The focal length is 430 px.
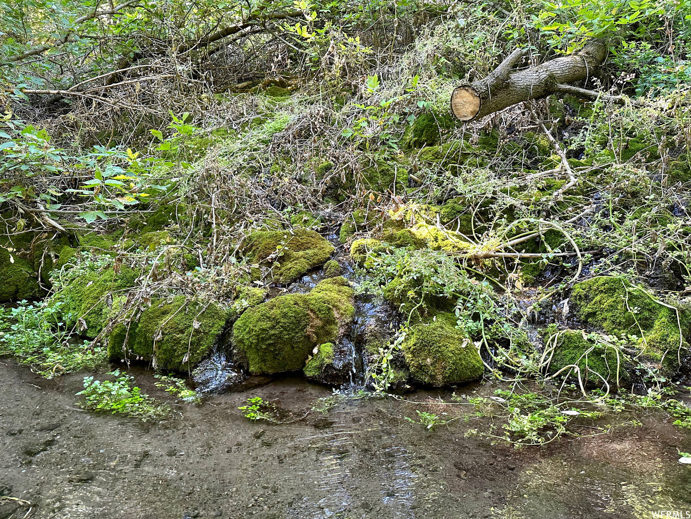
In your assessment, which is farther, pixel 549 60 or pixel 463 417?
pixel 549 60

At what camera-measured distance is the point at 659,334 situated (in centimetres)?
368

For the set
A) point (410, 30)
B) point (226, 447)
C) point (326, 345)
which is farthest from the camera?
point (410, 30)

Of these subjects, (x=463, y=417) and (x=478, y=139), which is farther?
(x=478, y=139)

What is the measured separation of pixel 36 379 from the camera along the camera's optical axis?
373 cm

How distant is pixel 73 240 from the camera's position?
599 centimetres

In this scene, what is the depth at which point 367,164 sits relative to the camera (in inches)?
240

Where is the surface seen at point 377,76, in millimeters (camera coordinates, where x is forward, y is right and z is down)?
(5582, 406, -2355)

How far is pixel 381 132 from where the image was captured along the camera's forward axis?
598 centimetres

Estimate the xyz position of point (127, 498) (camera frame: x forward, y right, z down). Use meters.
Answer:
(2.39, -1.20, 1.32)

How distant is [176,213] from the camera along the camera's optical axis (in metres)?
5.89

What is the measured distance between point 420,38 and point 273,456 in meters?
6.44

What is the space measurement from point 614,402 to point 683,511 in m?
1.19

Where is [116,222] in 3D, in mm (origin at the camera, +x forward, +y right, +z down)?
(6336, -3343, -544)

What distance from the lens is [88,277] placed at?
4.97 metres

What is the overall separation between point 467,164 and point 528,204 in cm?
120

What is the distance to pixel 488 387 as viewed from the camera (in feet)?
11.7

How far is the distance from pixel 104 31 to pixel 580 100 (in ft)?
25.8

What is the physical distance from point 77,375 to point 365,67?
5.70 meters

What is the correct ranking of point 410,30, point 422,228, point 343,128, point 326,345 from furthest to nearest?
point 410,30, point 343,128, point 422,228, point 326,345

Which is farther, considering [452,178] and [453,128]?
[453,128]

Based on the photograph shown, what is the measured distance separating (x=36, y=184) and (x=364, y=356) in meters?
5.03

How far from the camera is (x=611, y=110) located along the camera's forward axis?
18.1 feet
